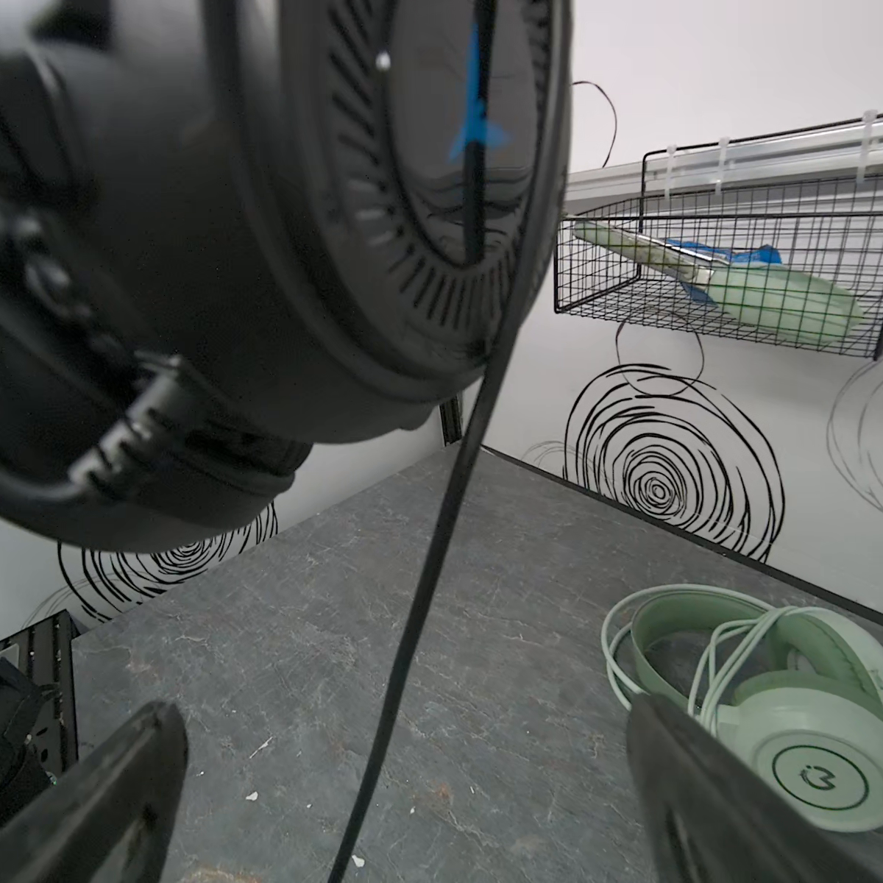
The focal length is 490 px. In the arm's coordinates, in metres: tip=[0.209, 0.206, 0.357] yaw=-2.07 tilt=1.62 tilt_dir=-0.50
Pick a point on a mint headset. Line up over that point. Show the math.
Mint headset: pixel (814, 722)
Spot straight below the gripper: below the image
Error right in the image ≈ 0.244 m
Error up in the image ≈ 0.163 m
Image right, in the arm's axes = (cos(yaw), sin(yaw)) = (cos(-2.07), sin(-2.07)) = (-0.479, -0.878)
Image up, in the arm's axes = (-sin(yaw), cos(yaw)) = (0.878, -0.479)
Move = error right · image right + error up · image up = 0.244 · (-0.479, -0.878) + 0.163 · (0.878, -0.479) = (0.026, -0.292) m
Target = tip + move = (0.209, 0.206) + (0.026, -0.292) = (0.235, -0.086) m
Distance to move = √(0.026² + (-0.292)²) = 0.293 m
Lined up already (within 0.02 m)? 0.293 ≥ 0.02, so no
